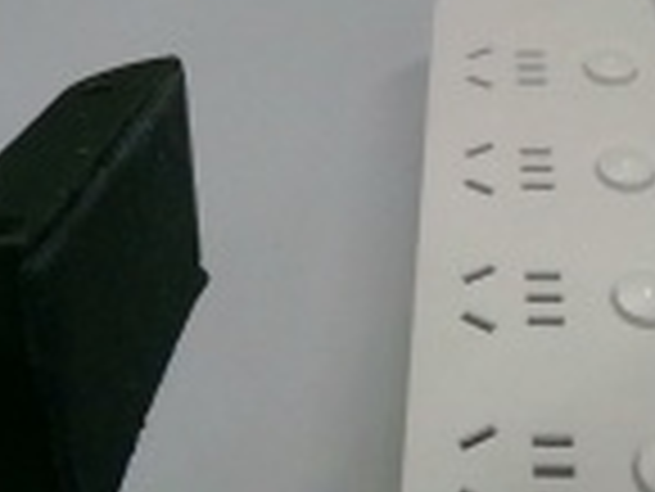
the spot at pixel 51,435 camera depth (centimetres):
8.1
the spot at pixel 210,408-the spot at pixel 643,318 closer to camera:
spot at pixel 643,318
the power strip at 575,309 depth from viewpoint (centimetres):
21.1
